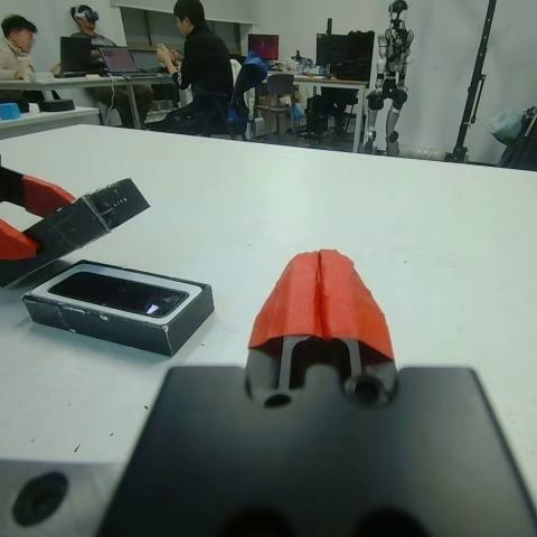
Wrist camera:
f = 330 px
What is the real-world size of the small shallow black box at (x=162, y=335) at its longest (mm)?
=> 105 millimeters
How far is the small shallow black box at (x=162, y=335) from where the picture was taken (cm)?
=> 18.7 centimeters
